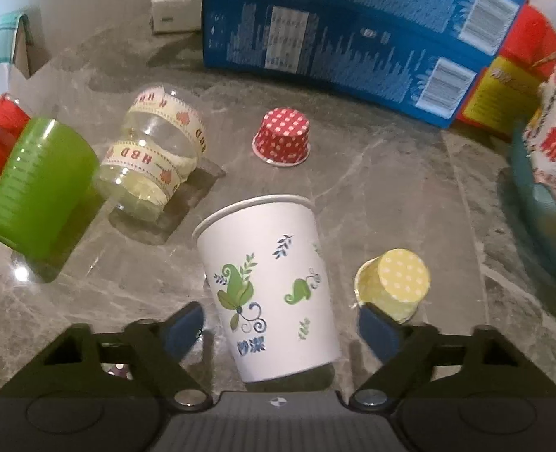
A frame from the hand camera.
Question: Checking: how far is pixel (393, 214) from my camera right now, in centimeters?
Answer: 23.0 centimeters

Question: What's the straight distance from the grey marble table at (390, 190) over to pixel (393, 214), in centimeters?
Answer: 2.5 centimeters

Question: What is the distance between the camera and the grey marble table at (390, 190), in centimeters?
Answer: 24.5 centimeters

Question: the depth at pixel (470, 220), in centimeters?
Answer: 24.0 centimeters

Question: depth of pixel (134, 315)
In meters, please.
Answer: 0.164 meters

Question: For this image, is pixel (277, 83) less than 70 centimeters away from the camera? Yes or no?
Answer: yes

